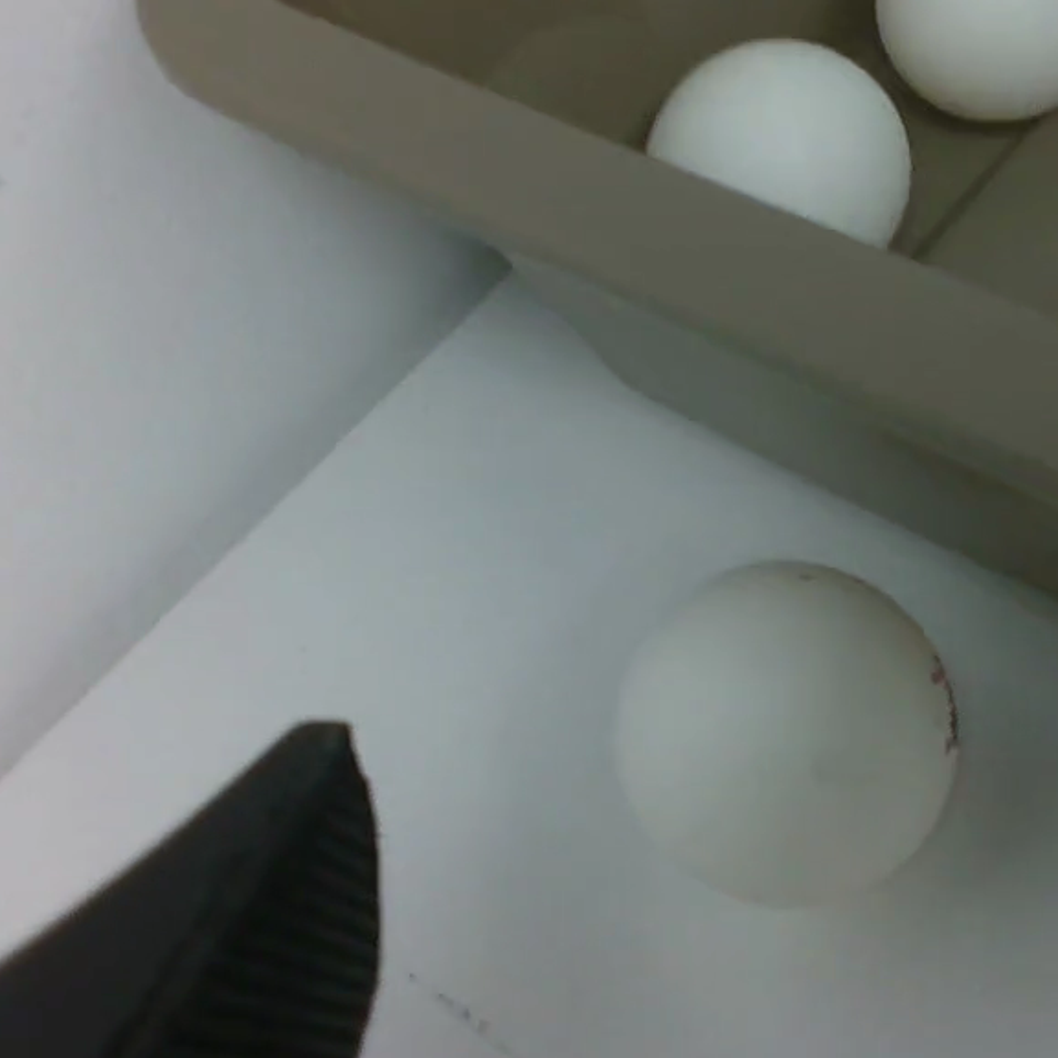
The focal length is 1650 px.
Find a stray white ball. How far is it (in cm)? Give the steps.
Location: (787, 702)
Edge pixels: (673, 621), (908, 857)
Apparent size = √((908 − 673)² + (857 − 621)²) = 333 px
Real size ≈ 3.7 cm
Depth = focal length × real size / apparent size = 1650 × 3.7 / 333 = 18.3 cm
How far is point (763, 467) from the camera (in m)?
0.245
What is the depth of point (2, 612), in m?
0.232
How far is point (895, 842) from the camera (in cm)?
18.1
